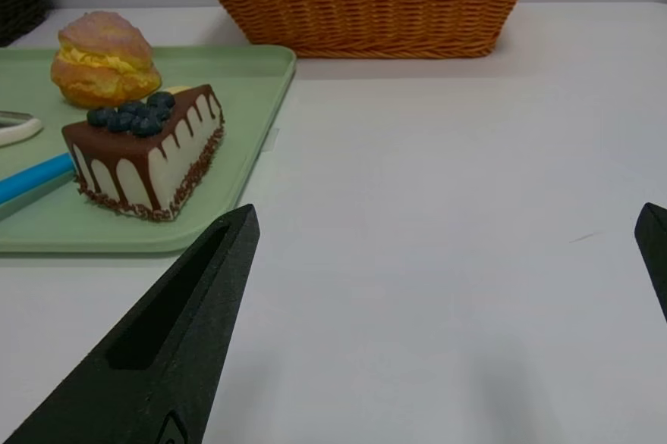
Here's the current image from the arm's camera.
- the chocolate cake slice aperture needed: 8.5 cm
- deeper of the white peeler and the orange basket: the orange basket
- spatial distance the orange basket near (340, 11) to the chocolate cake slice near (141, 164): 23.6 cm
